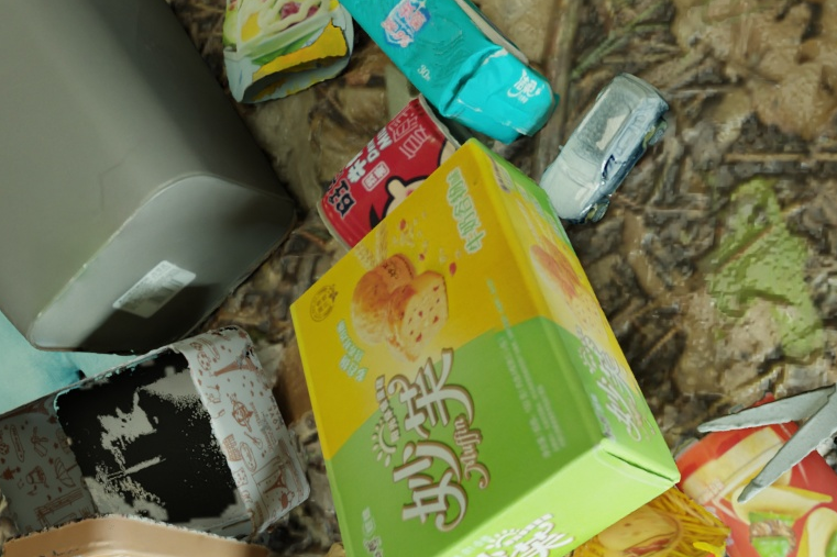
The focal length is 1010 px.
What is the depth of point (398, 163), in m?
0.573
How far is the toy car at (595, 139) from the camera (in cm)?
57.6
